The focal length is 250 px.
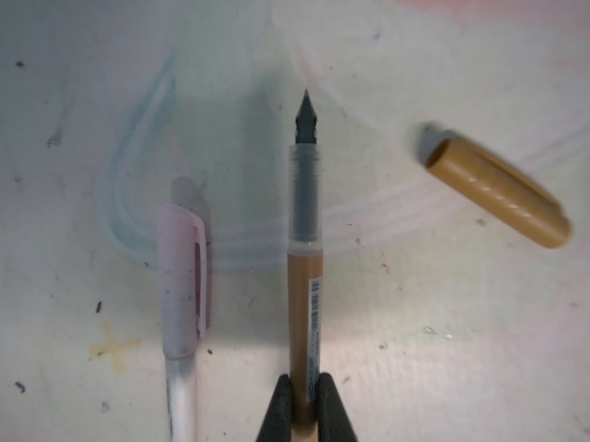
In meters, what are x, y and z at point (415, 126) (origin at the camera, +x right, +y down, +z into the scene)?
(0.046, -0.033, 0.096)

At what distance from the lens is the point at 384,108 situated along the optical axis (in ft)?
0.315

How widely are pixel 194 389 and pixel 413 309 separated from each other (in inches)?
4.10

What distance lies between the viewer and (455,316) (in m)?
0.101

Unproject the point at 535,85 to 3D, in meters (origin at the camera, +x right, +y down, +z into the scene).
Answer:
(0.089, -0.046, 0.092)

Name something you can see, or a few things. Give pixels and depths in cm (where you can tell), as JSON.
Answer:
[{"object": "gold cap", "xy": [497, 192], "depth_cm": 8.7}, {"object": "pink pen", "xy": [183, 283], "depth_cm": 10.2}, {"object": "uncapped gold pen", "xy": [305, 268]}]

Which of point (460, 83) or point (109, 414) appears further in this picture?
point (109, 414)

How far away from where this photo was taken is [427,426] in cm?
10.7

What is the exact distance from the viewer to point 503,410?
10.4cm

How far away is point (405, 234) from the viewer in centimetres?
9.9

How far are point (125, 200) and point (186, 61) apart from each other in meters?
0.055

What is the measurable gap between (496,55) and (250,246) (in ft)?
0.372

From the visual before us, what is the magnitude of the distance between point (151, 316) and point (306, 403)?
0.076 meters

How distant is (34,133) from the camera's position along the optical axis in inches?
4.09

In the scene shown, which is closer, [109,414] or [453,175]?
[453,175]

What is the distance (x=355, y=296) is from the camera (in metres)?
0.103

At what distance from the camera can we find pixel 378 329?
10.4 centimetres
